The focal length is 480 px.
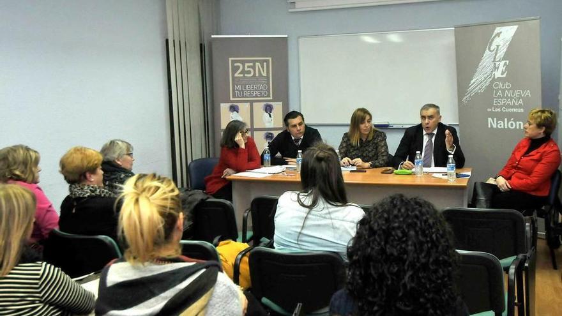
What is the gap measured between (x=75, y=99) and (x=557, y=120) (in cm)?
471

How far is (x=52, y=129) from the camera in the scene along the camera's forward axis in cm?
411

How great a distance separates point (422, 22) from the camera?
5.79m

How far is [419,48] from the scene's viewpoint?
5.80m

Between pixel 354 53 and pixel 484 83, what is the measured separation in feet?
5.54

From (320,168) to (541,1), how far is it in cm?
438

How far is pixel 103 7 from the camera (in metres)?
4.68

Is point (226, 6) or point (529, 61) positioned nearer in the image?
point (529, 61)

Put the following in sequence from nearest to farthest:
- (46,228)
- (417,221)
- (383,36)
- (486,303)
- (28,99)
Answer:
(417,221) < (486,303) < (46,228) < (28,99) < (383,36)

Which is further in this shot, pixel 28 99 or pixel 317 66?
pixel 317 66

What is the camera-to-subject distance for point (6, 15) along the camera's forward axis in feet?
12.1

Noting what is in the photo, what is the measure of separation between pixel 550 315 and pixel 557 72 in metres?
3.18

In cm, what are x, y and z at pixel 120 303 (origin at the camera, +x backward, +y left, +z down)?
(-130, 44, 40)

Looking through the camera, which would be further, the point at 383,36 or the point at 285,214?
the point at 383,36

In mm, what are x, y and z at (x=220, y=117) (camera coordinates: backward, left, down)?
(-6215, 785, -524)

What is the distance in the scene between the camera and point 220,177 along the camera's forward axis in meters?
4.47

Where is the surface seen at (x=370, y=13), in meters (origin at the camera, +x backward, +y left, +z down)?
(-6.01, -1.12, -1.82)

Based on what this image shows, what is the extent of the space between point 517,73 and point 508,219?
2.64m

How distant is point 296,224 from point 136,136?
3.31 m

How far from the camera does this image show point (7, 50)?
371cm

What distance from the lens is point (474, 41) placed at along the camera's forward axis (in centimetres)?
508

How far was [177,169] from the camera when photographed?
5727mm

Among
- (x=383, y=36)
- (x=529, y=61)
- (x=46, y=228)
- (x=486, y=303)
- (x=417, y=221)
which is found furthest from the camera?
(x=383, y=36)
